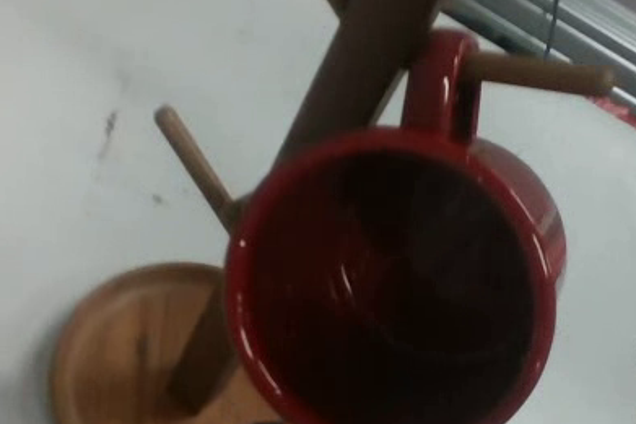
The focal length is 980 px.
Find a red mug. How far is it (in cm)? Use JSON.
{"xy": [397, 255], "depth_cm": 34.6}
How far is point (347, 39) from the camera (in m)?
0.298
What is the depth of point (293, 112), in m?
0.661
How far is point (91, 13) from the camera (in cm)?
64.8
